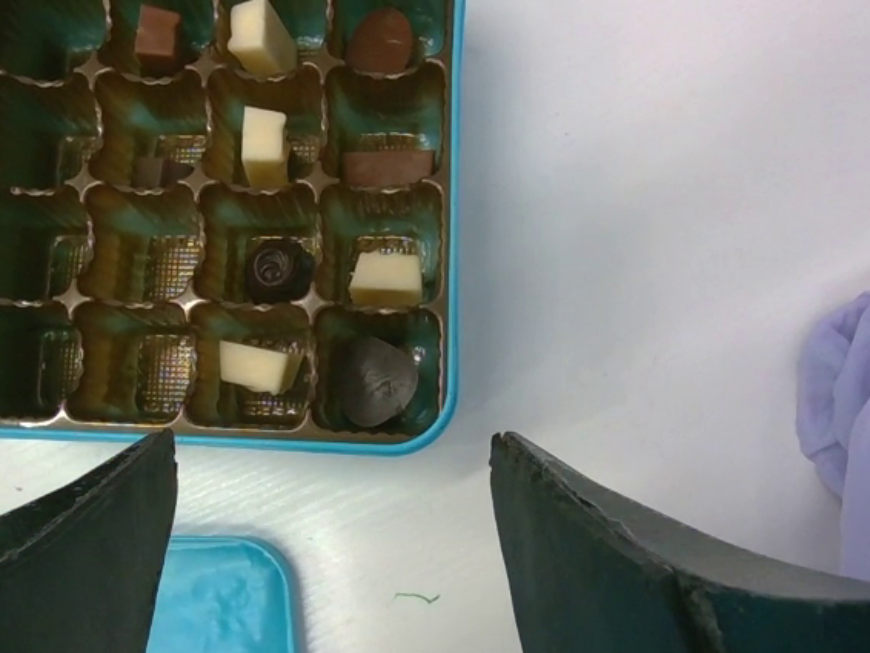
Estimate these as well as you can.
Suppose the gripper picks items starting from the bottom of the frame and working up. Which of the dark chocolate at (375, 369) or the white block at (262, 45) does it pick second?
the white block

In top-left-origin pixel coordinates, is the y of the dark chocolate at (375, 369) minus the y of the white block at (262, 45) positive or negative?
positive

